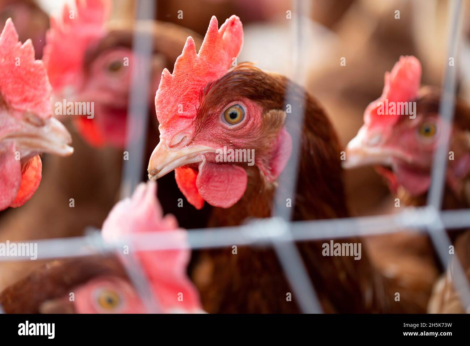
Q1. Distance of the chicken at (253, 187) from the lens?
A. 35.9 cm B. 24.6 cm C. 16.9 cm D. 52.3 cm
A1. A. 35.9 cm

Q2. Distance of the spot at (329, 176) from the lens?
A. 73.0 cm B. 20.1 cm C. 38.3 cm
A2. C. 38.3 cm

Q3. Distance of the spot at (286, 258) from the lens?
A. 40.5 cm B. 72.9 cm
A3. A. 40.5 cm

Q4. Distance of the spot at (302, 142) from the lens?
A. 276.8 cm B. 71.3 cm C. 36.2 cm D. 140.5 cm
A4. C. 36.2 cm

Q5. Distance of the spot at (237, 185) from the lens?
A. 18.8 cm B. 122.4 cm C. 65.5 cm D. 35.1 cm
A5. D. 35.1 cm

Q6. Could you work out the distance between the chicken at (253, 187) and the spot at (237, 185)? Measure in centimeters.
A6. 1.1 cm.

